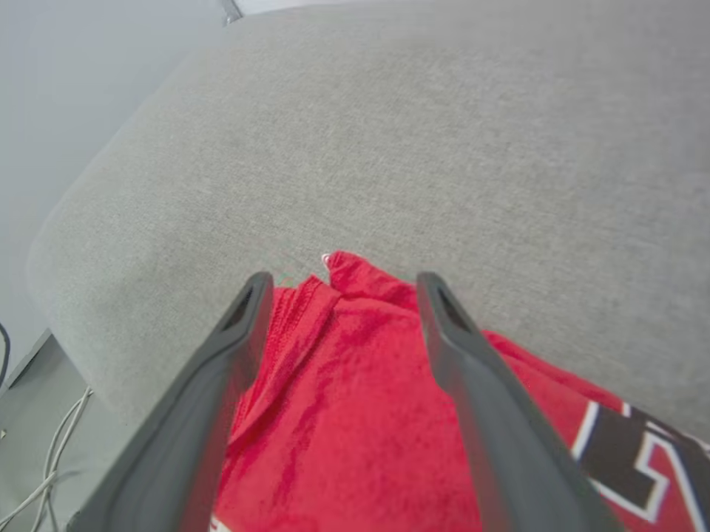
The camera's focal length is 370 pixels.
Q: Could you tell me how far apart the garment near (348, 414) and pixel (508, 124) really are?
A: I get 20.8 centimetres.
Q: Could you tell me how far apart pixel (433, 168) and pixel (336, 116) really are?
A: I get 11.3 centimetres.
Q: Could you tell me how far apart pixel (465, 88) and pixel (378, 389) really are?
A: I get 23.2 centimetres.
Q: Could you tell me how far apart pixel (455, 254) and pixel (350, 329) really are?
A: I get 8.0 centimetres.
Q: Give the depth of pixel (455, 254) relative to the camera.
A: Its depth is about 20.9 centimetres.
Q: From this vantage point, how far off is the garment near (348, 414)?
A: Estimated at 16.1 centimetres.
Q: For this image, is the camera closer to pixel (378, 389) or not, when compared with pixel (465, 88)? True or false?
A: true
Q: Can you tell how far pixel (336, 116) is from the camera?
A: Maybe 30.8 centimetres.
